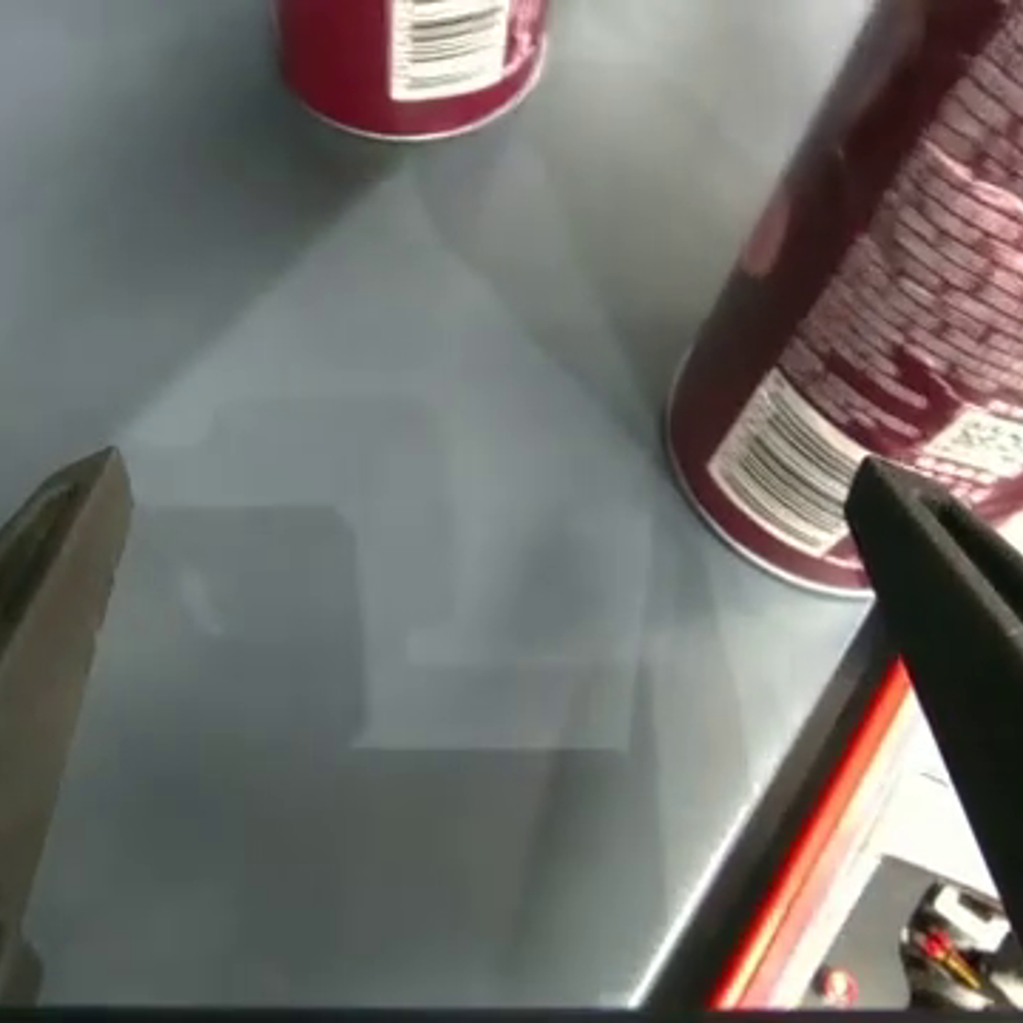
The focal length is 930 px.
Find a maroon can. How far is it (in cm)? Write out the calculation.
Pixel: (410, 69)
Opposite edges: (285, 71), (538, 71)
Span in pixels = 538 - 285 = 253 px
Physical span ≈ 5.7 cm
Distance = focal length · physical span / span in pixels = 930 · 5.7 / 253 = 21.0 cm
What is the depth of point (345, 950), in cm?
14.0
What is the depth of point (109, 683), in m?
0.157
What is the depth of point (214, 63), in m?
0.216
